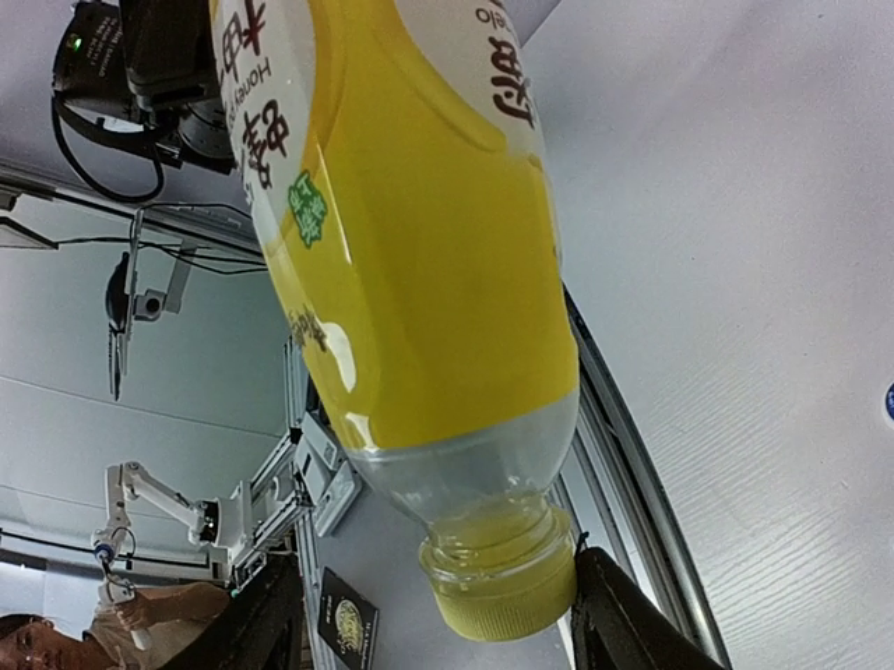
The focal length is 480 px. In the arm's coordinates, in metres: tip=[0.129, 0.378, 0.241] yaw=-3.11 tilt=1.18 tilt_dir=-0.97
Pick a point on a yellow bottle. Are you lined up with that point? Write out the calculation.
Yellow bottle: pixel (383, 115)
Spot straight below the gripper: (761, 521)
Error right in the picture ≈ 0.045 m, after correcting for the viewing angle (in raw pixels, the point is left of the landing spot)
Error up in the picture ≈ 0.065 m
Picture right, in the arm's axes = (cos(yaw), sin(yaw)) = (cos(-3.11), sin(-3.11)) = (-1.000, -0.032)
Picture up, in the arm's axes = (-sin(yaw), cos(yaw)) = (0.032, -1.000)
Move = error right × picture right + error up × picture up = 0.045 × (-1.000, -0.032) + 0.065 × (0.032, -1.000) = (-0.043, -0.066) m
Goal = tip + move = (0.129, 0.378) + (-0.043, -0.066) = (0.086, 0.312) m
Length of the move = √((-0.043)² + (-0.066)²) = 0.079 m
Lined up (within 0.02 m)? 0.079 ≥ 0.02, so no
